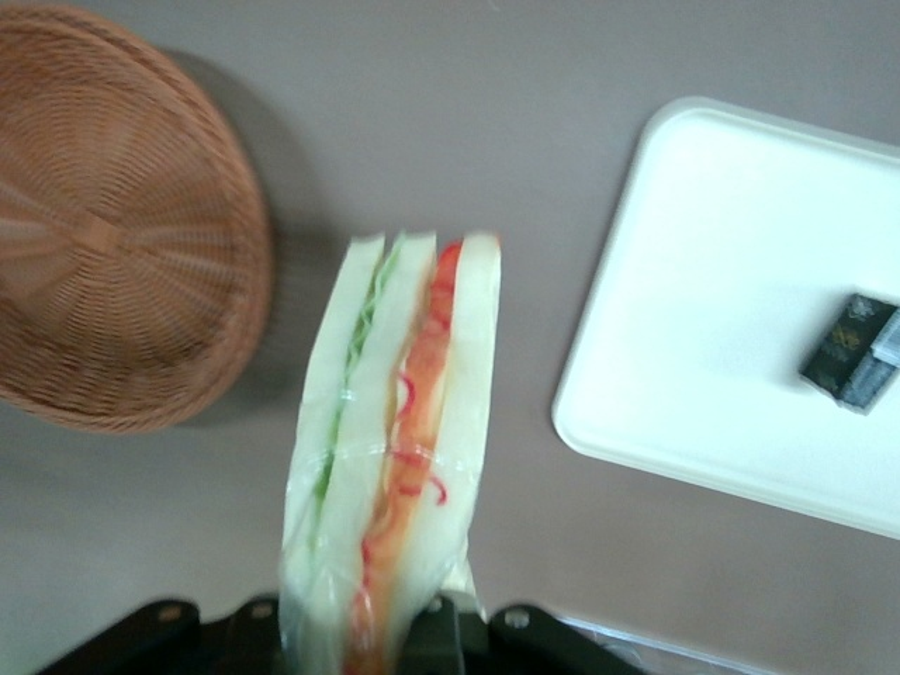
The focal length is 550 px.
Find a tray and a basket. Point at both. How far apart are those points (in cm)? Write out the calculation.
Tray: pixel (703, 324), depth ≈ 40.6 cm
Basket: pixel (99, 267), depth ≈ 42.2 cm
Gap across the image ≈ 46.5 cm
Depth gap = 42.2 - 40.6 = 1.6 cm
Straight-line distance = √(gap across the image² + depth gap²) = √(46.5² + 1.6²) = 46.5 cm
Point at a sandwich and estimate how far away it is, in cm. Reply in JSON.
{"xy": [398, 450], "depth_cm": 13.1}
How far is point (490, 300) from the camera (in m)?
0.166
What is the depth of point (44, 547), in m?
0.528
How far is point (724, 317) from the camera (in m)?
0.403
